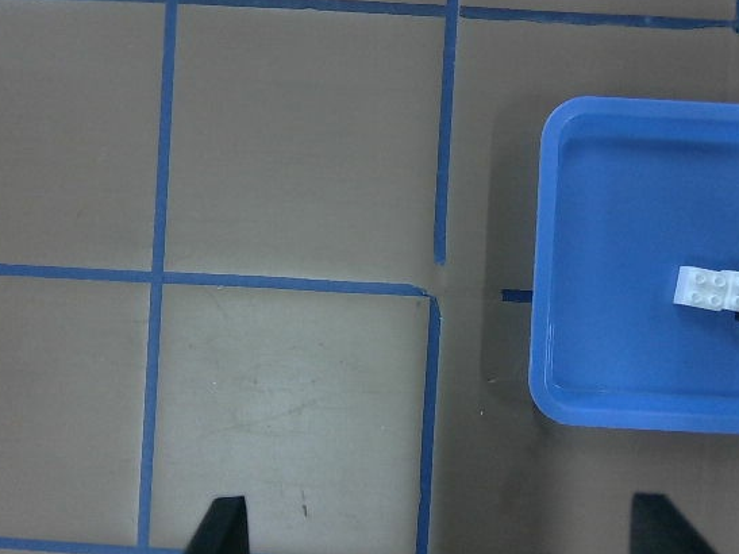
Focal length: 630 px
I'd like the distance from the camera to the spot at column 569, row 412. 19.7 inches
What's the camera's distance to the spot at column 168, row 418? 21.7 inches
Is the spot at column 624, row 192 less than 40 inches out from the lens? yes
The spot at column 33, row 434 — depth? 21.9 inches
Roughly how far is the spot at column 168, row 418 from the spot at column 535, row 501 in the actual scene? 12.8 inches
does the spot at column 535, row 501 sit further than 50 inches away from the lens no
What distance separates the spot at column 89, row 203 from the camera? 21.8 inches
